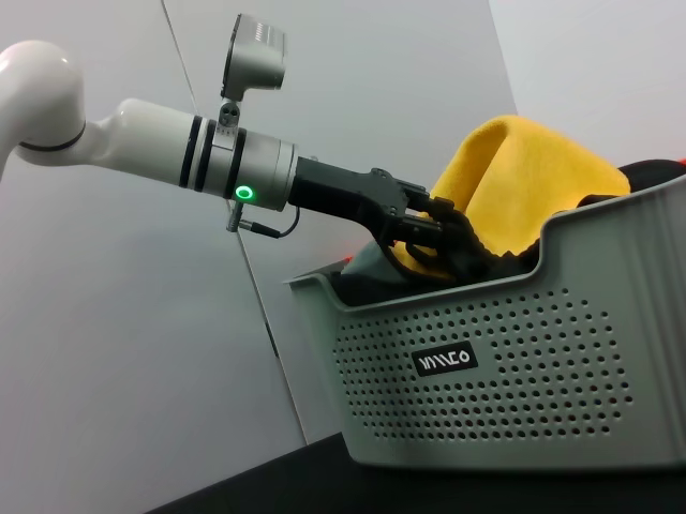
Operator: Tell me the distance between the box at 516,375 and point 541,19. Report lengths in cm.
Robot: 47.3cm
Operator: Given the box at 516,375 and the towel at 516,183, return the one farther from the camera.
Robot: The towel
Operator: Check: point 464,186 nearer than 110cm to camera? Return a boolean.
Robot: True
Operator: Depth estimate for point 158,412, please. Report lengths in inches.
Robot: 27.5in
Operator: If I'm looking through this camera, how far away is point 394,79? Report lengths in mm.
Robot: 790mm
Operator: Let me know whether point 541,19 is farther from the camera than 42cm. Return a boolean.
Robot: True
